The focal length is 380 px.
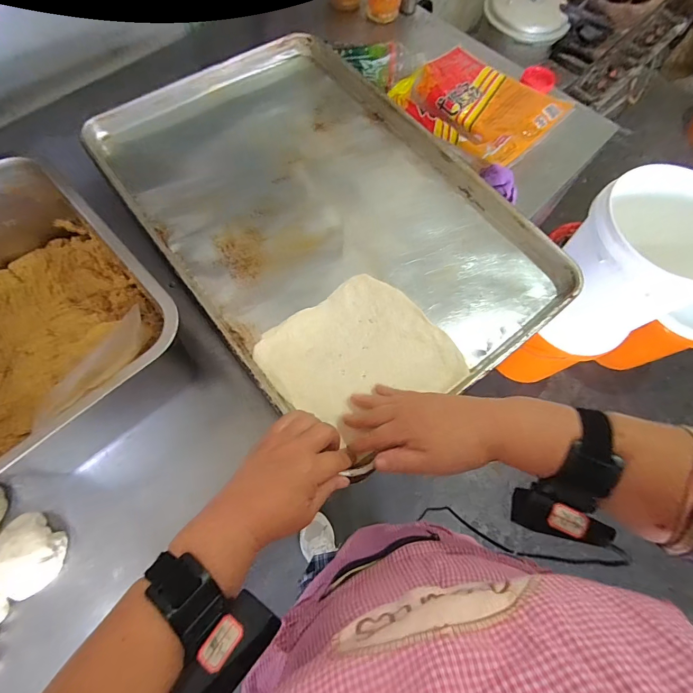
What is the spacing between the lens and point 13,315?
0.512 m

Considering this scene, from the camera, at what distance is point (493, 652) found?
193 mm

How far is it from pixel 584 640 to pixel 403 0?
44.59 inches

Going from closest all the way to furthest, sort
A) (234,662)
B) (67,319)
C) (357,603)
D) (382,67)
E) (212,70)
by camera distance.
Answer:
1. (234,662)
2. (357,603)
3. (67,319)
4. (212,70)
5. (382,67)

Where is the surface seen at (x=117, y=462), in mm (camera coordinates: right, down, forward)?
(-290, 147, 485)

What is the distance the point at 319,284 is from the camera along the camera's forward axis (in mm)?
491

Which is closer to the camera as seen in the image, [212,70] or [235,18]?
[212,70]

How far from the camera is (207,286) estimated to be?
469 millimetres

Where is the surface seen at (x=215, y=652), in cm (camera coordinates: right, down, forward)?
(-8.5, 19.9, 24.8)

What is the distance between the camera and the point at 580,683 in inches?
6.57

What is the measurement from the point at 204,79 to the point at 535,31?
119.9 centimetres

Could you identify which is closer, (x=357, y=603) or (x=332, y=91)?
(x=357, y=603)

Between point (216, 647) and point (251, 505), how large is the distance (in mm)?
92

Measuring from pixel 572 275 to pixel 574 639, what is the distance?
0.411 meters

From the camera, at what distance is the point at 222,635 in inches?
10.01

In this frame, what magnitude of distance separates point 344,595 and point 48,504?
0.375 meters

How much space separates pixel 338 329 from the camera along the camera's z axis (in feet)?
1.503

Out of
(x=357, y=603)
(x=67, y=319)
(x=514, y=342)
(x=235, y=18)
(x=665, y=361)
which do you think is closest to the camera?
(x=357, y=603)

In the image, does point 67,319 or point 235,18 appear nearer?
point 67,319

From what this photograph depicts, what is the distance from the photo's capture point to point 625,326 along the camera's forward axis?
41.31 inches

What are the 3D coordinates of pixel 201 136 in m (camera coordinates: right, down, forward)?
(-0.235, -0.341, 0.622)

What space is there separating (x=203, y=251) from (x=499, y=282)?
0.388 metres

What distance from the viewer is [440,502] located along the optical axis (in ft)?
3.962
